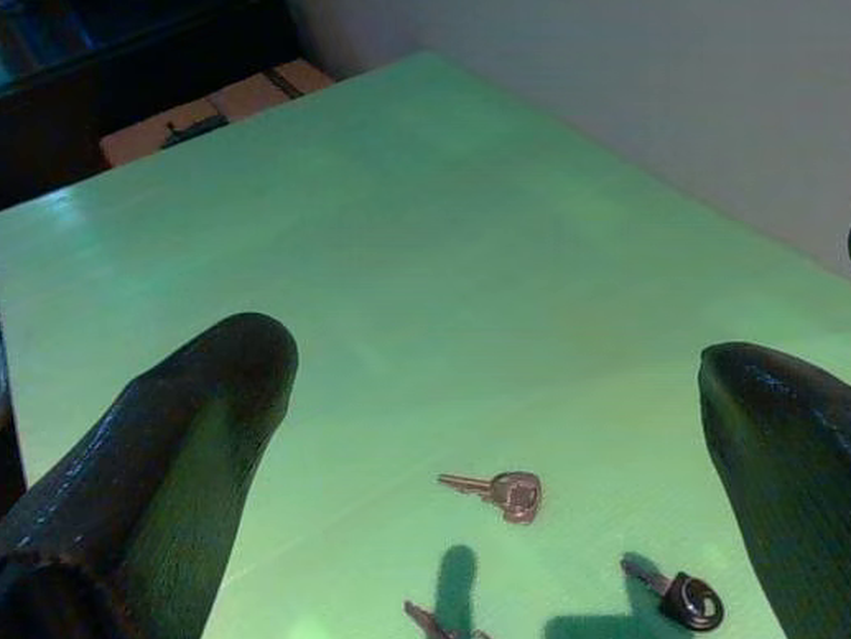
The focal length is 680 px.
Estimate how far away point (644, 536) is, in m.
0.31
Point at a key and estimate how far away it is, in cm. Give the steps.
Position in the image: (688, 603)
Opposite edges: (660, 612), (680, 572)
Size in pixels = √((680 − 660)² + (612 − 572)²) = 45 px
True size ≈ 1.9 cm
Distance from the camera = focal length × true size / size in pixels = 680 × 1.9 / 45 = 28.7 cm
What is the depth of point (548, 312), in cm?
42.1
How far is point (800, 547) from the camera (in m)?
0.07
